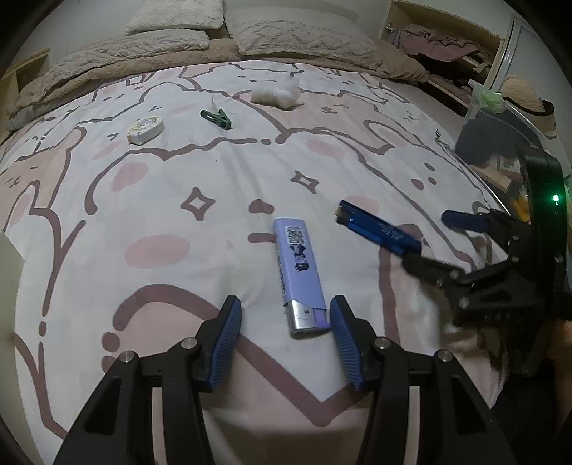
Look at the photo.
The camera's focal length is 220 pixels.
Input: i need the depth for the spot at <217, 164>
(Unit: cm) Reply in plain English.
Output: Approximately 18.9 cm.
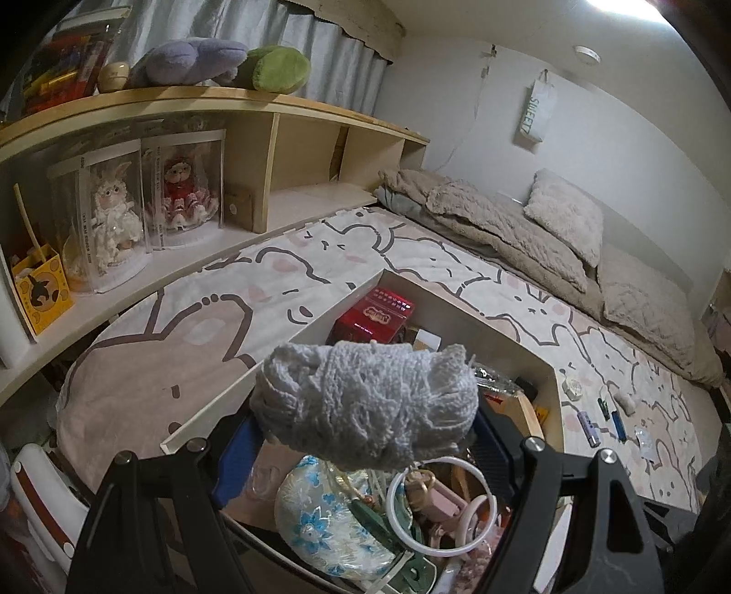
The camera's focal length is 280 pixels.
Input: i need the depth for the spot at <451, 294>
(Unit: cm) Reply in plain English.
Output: Approximately 61.7 cm.
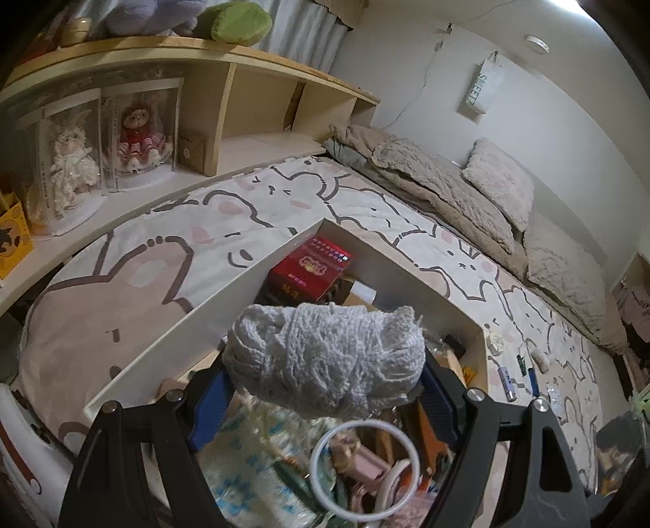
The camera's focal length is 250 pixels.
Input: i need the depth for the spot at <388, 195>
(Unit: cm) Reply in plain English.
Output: Approximately 79.9 cm.
